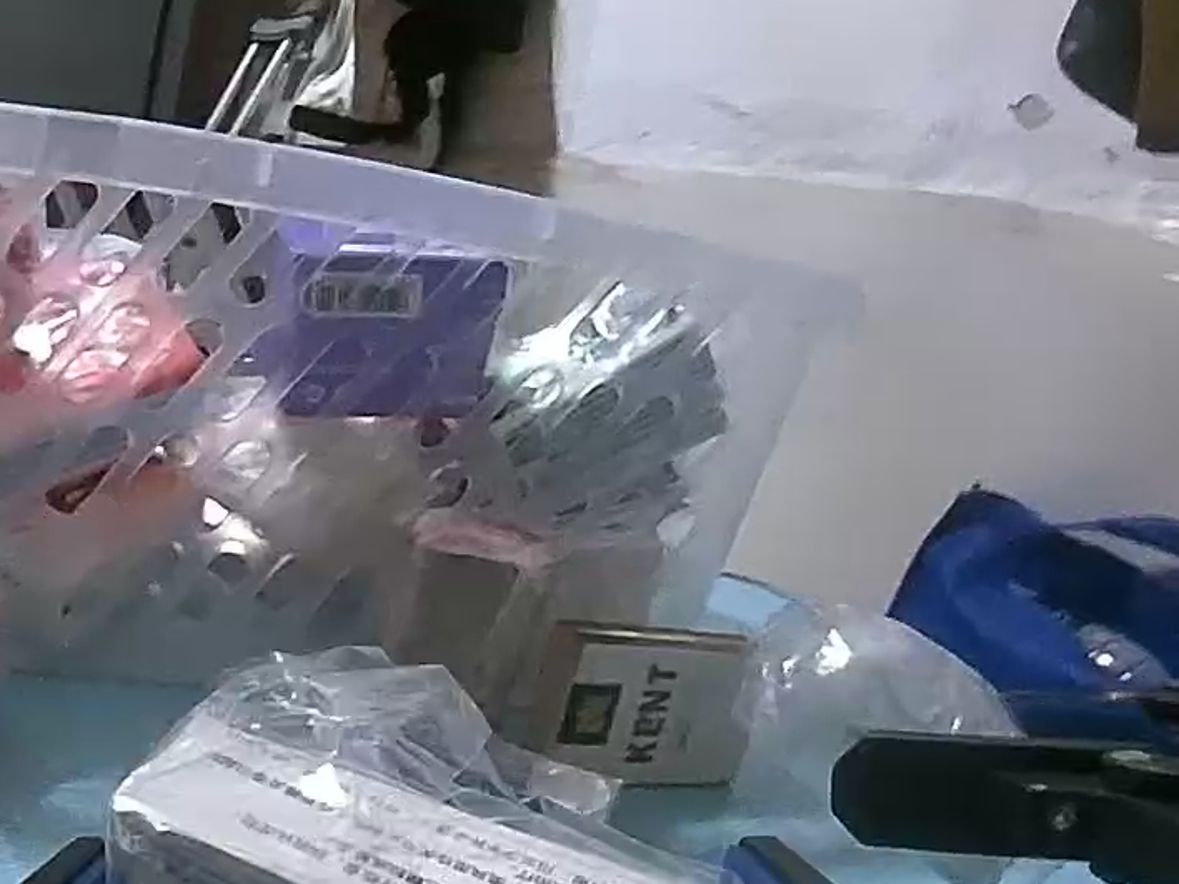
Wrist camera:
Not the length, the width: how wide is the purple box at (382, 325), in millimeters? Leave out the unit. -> 51
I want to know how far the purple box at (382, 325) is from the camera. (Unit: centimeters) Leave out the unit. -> 27.9
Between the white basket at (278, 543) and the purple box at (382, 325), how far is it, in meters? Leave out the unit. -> 0.059
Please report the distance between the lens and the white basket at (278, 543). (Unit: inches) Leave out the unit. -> 11.8
